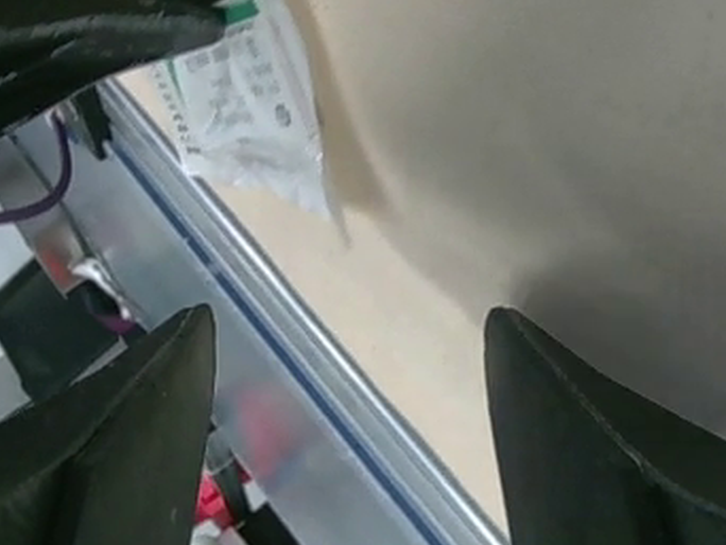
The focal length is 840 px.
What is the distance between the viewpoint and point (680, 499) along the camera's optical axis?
67mm

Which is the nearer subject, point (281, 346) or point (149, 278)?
point (281, 346)

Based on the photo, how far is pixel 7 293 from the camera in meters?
2.270

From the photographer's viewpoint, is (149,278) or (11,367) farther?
(11,367)

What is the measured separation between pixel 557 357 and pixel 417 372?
10.4cm

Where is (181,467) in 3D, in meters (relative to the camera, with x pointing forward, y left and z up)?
(0.121, 0.026, -0.028)

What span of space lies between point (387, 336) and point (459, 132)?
3.76 inches

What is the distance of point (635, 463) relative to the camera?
8.0 cm

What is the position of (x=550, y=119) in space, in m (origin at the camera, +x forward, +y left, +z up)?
(0.110, -0.025, 0.020)

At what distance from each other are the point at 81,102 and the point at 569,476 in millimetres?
320

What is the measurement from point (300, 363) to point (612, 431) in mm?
254

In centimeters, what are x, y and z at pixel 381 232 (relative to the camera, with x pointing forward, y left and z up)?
(18.3, -0.4, 0.9)

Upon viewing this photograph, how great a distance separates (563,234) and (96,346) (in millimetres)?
2250

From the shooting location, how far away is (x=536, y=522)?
11.0cm

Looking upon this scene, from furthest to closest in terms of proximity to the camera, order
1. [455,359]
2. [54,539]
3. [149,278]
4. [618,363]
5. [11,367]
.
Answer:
[11,367] > [149,278] > [455,359] > [618,363] > [54,539]

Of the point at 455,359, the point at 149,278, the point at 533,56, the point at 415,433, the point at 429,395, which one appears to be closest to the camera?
the point at 533,56

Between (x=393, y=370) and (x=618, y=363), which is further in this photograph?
(x=393, y=370)

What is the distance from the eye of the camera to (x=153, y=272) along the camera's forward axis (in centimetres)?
52.0

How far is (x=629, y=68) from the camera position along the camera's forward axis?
93 mm

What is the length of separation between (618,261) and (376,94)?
0.054m

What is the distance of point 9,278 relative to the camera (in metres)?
2.318

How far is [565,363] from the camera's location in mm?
113

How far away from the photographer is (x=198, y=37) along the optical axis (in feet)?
0.595
